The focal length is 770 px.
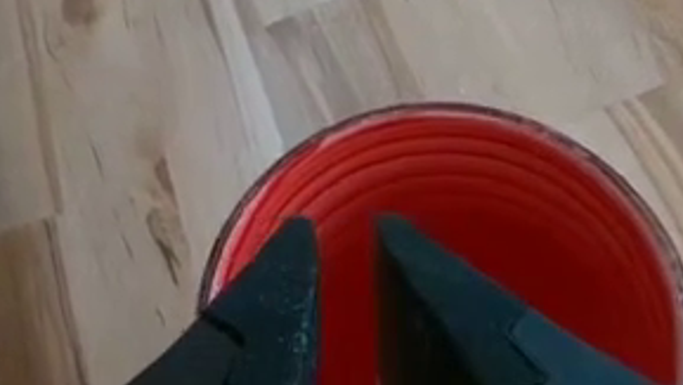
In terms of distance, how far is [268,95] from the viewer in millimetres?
291

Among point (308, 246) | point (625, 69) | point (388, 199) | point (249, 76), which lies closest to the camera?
point (308, 246)

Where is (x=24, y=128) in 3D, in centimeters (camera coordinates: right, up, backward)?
(-13.2, 2.6, -30.9)

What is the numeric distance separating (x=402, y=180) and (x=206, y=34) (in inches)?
6.67

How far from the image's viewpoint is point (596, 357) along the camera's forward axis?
2.75 inches

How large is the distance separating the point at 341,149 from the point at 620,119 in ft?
0.447

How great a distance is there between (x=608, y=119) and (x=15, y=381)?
221 mm

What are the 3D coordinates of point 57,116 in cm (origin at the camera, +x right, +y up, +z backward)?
(-11.8, 3.1, -30.8)

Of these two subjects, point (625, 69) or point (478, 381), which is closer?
point (478, 381)

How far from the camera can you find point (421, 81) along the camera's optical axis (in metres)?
0.280

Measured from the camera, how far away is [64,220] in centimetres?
28.8

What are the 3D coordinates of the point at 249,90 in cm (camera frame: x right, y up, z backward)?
(-3.6, 4.0, -29.4)

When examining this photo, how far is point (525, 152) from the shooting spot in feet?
0.506

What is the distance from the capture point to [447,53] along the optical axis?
11.13 inches

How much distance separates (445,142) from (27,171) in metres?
0.203

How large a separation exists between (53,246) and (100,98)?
64 mm

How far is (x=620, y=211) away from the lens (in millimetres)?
142

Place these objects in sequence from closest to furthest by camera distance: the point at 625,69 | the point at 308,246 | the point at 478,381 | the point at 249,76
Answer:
the point at 478,381
the point at 308,246
the point at 625,69
the point at 249,76

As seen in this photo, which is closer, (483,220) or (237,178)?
(483,220)

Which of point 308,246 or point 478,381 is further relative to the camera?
point 308,246

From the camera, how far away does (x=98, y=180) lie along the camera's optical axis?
0.292m

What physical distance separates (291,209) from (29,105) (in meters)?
0.200

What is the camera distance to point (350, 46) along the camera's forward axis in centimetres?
29.2
